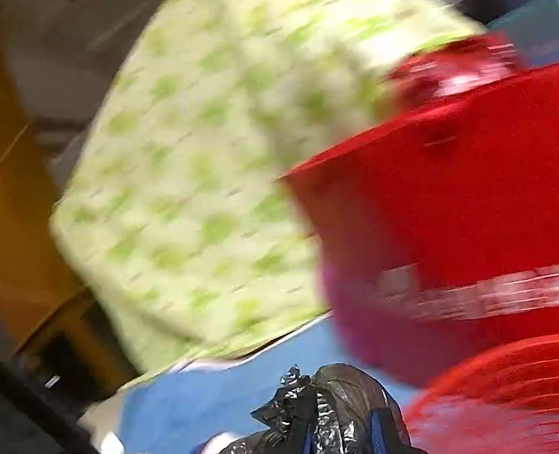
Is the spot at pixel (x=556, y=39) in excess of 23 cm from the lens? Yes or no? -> yes
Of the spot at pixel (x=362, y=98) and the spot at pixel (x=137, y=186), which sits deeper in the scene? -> the spot at pixel (x=137, y=186)
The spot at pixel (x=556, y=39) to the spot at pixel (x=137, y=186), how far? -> ~123 cm
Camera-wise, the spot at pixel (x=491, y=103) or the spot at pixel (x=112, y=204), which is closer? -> the spot at pixel (x=491, y=103)
